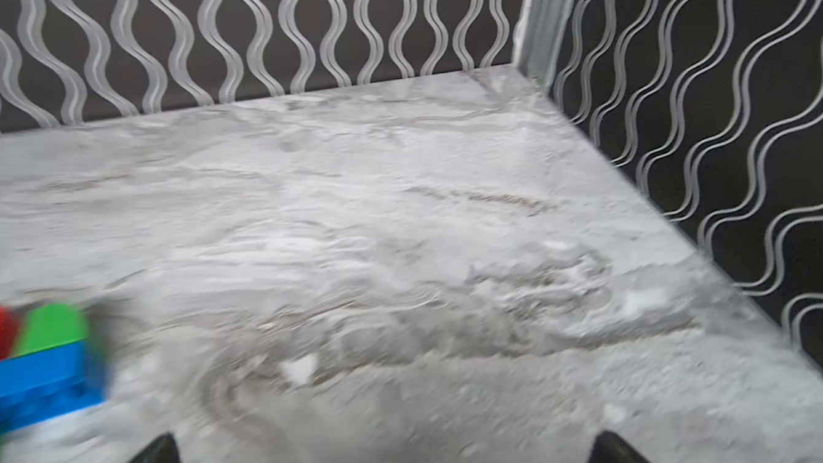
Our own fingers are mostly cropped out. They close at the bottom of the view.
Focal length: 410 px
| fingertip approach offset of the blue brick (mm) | 84 |
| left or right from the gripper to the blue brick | left |
